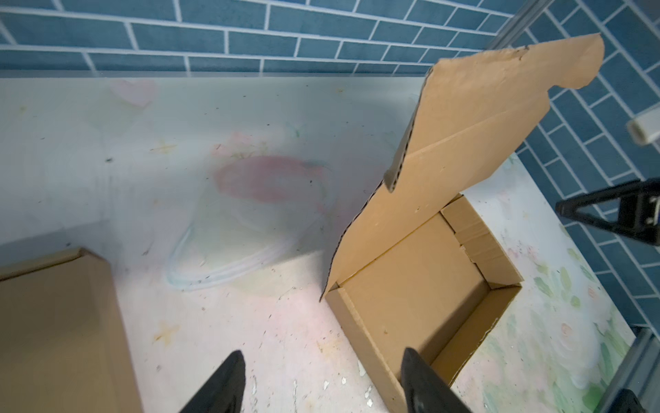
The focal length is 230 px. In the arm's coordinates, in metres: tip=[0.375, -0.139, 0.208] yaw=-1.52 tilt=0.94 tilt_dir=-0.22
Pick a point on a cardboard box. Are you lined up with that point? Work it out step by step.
Cardboard box: pixel (422, 286)
Spot straight below the gripper: (258, 347)
Error right in the image ≈ 0.247 m
Error up in the image ≈ 0.077 m
Image right, in the arm's axes = (cos(yaw), sin(yaw)) = (cos(-1.52), sin(-1.52)) = (0.051, -0.999)
Image up, in the arm's axes = (-sin(yaw), cos(yaw)) = (0.999, 0.051)
Move = error right × image right + error up × image up = 0.247 × (0.051, -0.999) + 0.077 × (0.999, 0.051) = (0.090, -0.243) m
Target = tip + move = (0.375, -0.139) + (0.090, -0.243) = (0.465, -0.382) m
Length of the move = √(0.090² + (-0.243)²) = 0.259 m
Lined up (within 0.02 m)? 0.259 ≥ 0.02, so no
